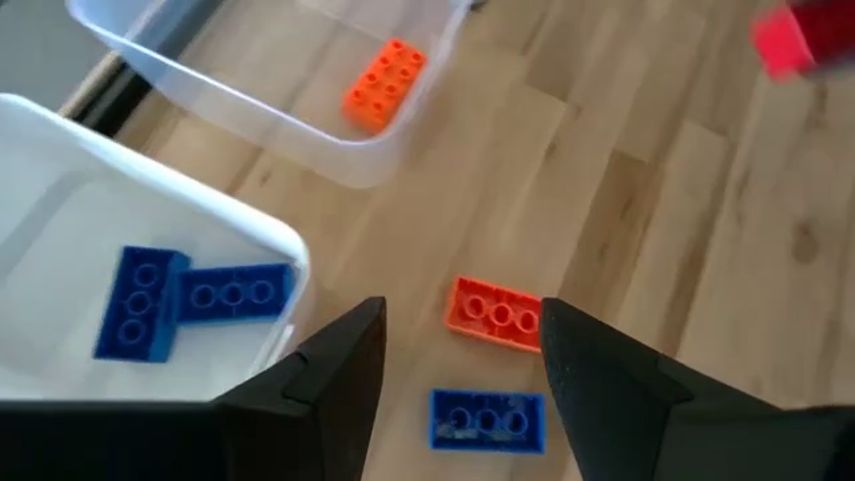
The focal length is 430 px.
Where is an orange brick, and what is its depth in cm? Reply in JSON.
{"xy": [497, 311], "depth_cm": 26.5}
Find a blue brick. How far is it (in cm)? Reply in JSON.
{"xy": [486, 420], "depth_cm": 24.6}
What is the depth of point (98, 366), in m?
0.253
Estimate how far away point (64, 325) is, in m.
0.258
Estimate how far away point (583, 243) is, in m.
0.298
